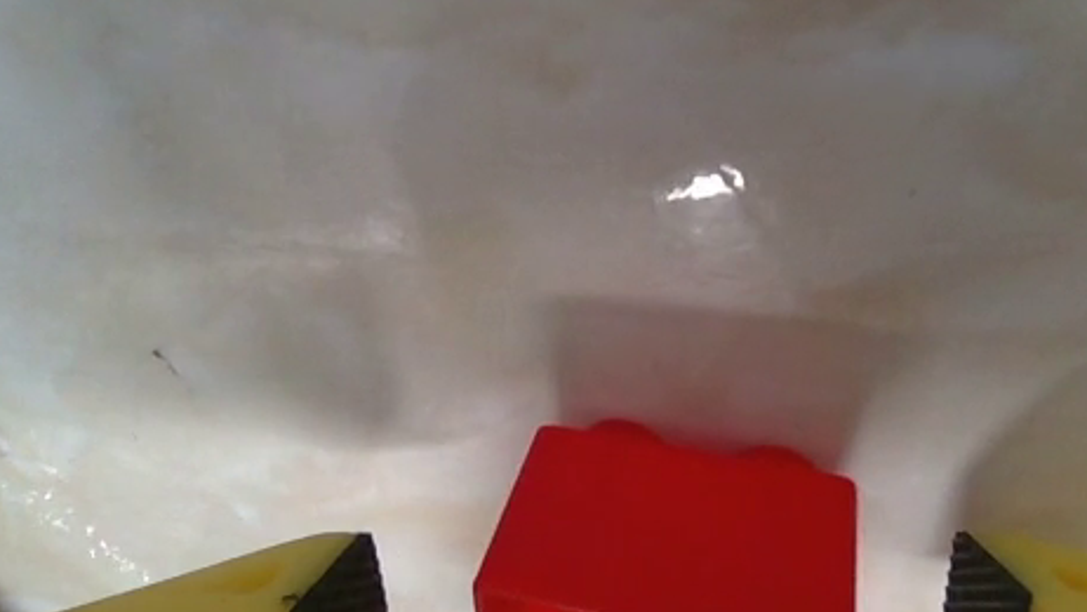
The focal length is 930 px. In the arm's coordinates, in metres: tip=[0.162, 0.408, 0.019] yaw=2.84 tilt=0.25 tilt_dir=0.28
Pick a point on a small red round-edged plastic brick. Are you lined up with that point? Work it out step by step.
Small red round-edged plastic brick: at (664, 589)
Spot straight below the gripper: (667, 578)
Gap right in the picture ~ 0.002 m
Gap up in the picture ~ 0.013 m
Picture right, in the arm's axes = (cos(yaw), sin(yaw)) = (cos(2.84), sin(2.84)) = (-0.955, 0.297)
Picture up, in the arm's axes = (-sin(yaw), cos(yaw)) = (-0.297, -0.955)
Move = gap right * picture right + gap up * picture up = 0.002 * (-0.955, 0.297) + 0.013 * (-0.297, -0.955) = (-0.006, -0.012) m
Goal = tip + move = (0.162, 0.408) + (-0.006, -0.012) = (0.156, 0.396) m
Length of the move = sqrt((-0.006)**2 + (-0.012)**2) = 0.013 m
Lined up (within 0.02 m)? 0.013 < 0.02, so yes
